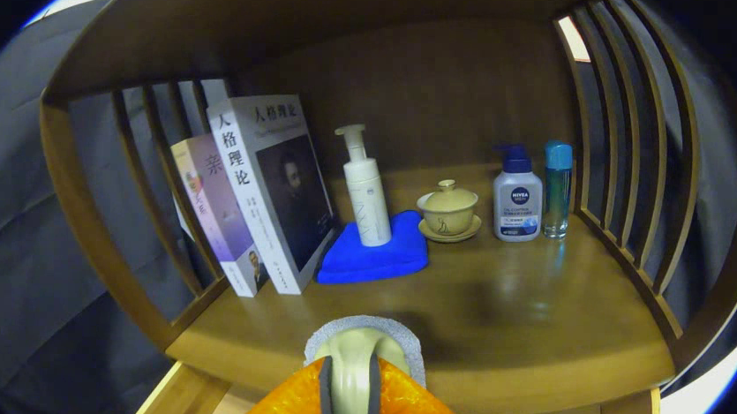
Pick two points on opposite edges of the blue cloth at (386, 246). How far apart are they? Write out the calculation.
Real size ≈ 12.9 cm
Opposite edges: (322, 260), (423, 239)
Size in the image = √((423 - 322)² + (260 - 239)²) = 103 px
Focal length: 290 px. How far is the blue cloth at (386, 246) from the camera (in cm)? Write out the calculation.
Distance = focal length · real size / size in the image = 290 · 12.9 / 103 = 36.3 cm
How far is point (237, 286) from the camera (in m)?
0.352
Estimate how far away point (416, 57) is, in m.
0.315
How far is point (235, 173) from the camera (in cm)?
27.3
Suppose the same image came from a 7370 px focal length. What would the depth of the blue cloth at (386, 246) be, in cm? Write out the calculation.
Distance = focal length · real size / size in the image = 7370 · 12.9 / 103 = 923.0 cm
